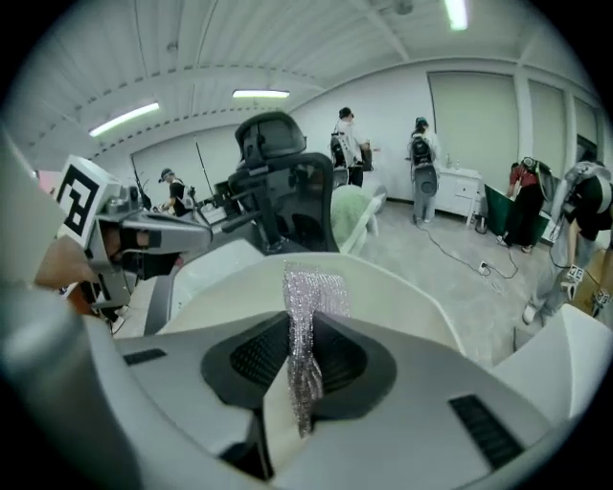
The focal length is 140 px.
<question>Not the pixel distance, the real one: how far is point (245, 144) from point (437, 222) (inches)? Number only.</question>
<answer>104.7</answer>
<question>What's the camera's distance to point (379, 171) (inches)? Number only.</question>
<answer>108.2</answer>
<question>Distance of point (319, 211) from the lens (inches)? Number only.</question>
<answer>24.9</answer>
